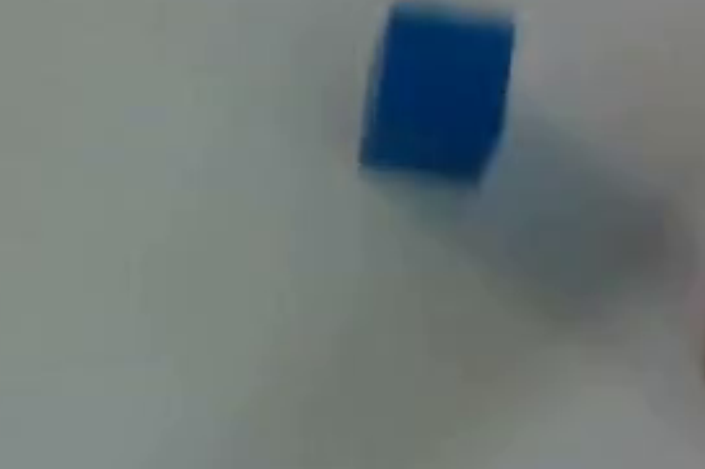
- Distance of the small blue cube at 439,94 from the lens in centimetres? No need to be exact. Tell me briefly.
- 36 cm from the camera.
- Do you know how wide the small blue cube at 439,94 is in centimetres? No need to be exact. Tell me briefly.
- I'd estimate 3 cm.
